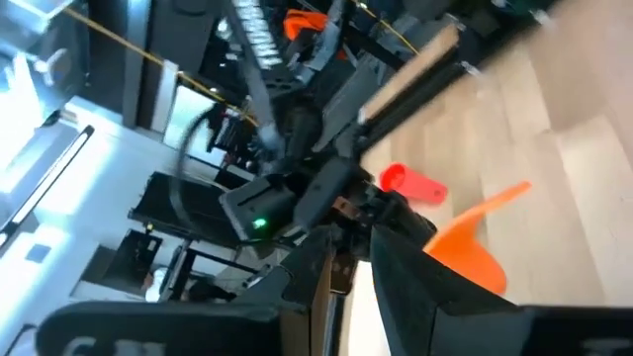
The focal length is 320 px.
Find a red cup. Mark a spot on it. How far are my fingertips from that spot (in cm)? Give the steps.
Where the fingertips would meet: at (348, 237), depth ≈ 11.0 cm
Red cup: at (401, 179), depth ≈ 53.0 cm
Forward = object depth - fingertip depth = 53.0 - 11.0 = 42.0 cm
Right of the fingertips ≈ 12.5 cm
Down from the fingertips ≈ -2.3 cm
Total distance = √(forward² + right² + down²) = √(42.0² + 12.5² + (-2.3)²) = 43.9 cm
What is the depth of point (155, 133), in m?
4.14
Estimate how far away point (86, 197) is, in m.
4.00
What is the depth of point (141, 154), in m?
4.30
